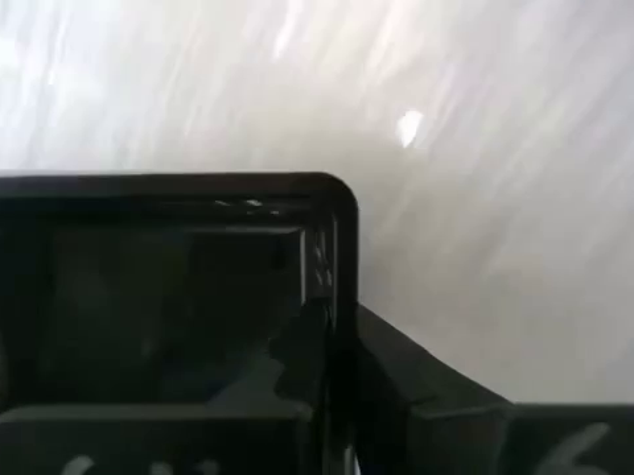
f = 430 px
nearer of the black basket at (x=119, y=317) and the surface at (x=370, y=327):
the surface at (x=370, y=327)
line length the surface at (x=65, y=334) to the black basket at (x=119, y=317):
21 mm
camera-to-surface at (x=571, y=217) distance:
128 mm
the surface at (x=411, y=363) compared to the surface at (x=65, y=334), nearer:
the surface at (x=411, y=363)
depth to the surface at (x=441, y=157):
128 mm
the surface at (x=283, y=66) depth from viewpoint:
127 mm
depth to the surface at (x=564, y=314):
133 mm
